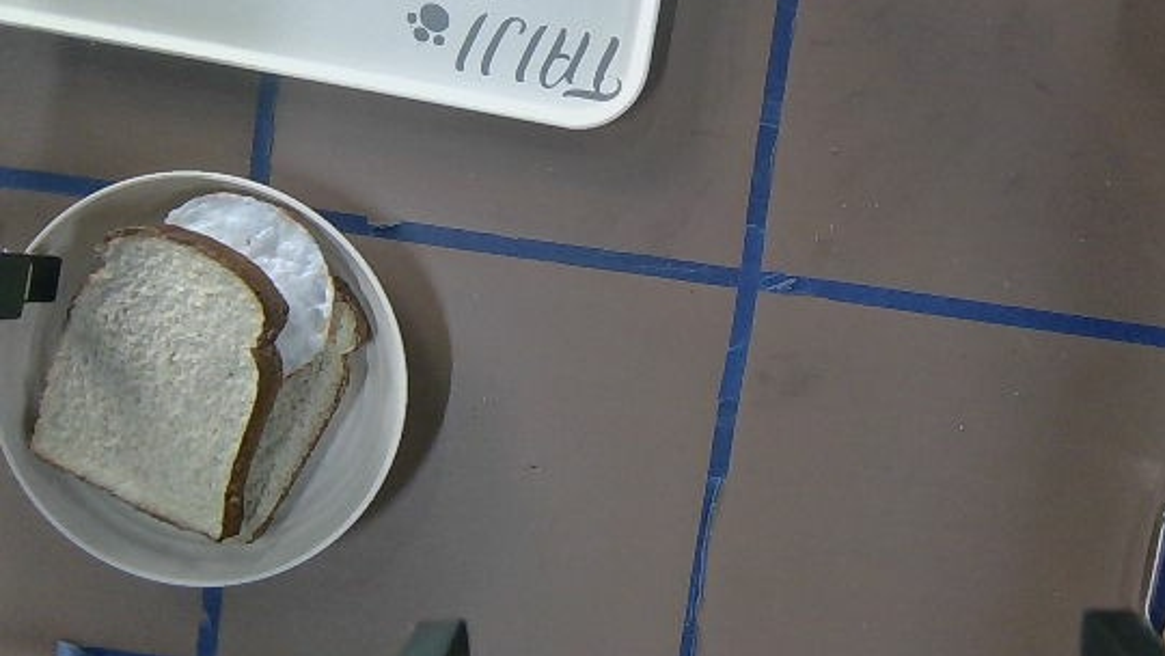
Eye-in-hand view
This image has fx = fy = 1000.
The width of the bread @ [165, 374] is 4 inches.
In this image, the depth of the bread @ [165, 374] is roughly 18 inches.
